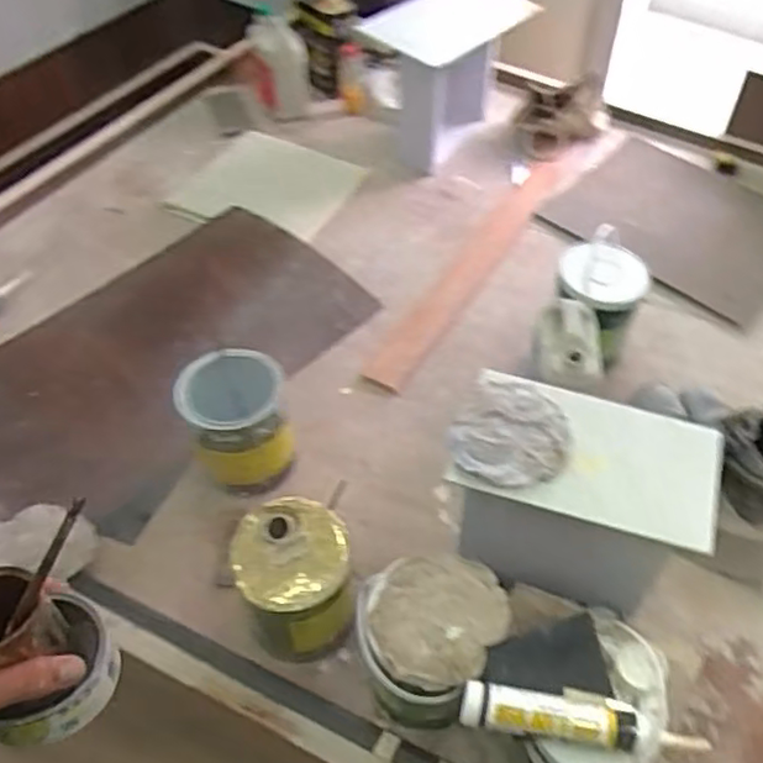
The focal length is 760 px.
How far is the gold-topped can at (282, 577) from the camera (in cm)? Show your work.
Edge pixels: (291, 496), (291, 660)
Actual size ≈ 23.9 cm
Size in the image = 660 − 496 = 164 px
Depth = focal length × actual size / size in the image = 760 × 23.9 / 164 = 110.8 cm
